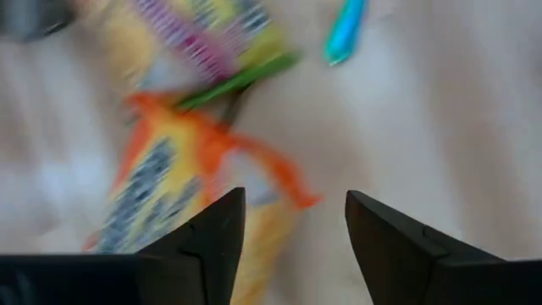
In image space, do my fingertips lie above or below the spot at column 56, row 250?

In the picture, the fingertips are above the spot at column 56, row 250.

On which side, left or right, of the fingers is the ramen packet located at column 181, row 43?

left

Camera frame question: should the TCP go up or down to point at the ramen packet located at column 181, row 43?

Up from the camera's view.

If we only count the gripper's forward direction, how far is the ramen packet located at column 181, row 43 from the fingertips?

6.6 cm forward.

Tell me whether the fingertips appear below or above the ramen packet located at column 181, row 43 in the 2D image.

The fingertips appear below the ramen packet located at column 181, row 43 in the 2D image.

